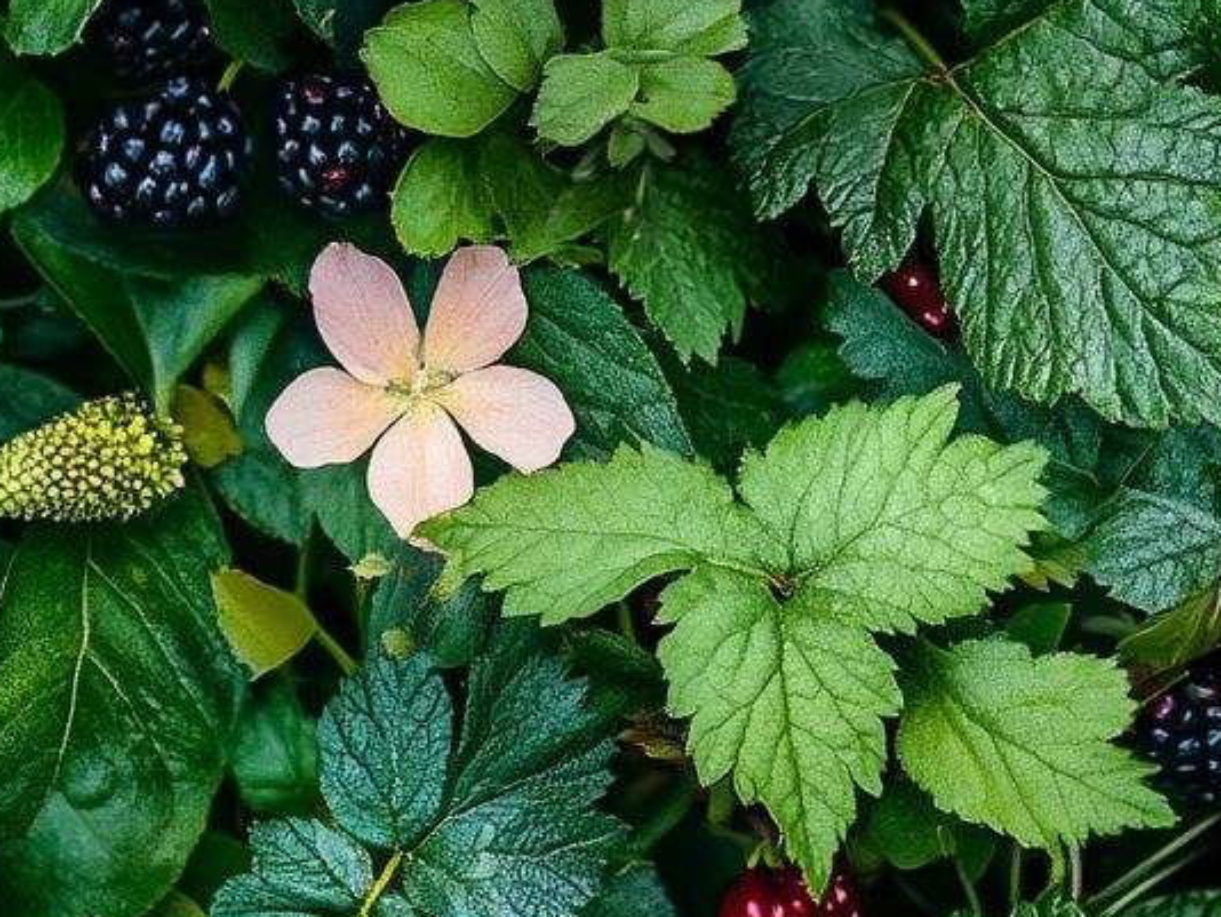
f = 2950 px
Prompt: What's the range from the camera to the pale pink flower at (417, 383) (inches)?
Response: It's 12 inches away.

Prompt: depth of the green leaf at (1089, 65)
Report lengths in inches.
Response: The camera is 12 inches from the green leaf at (1089, 65).

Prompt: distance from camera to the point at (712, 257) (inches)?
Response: That's 12 inches.

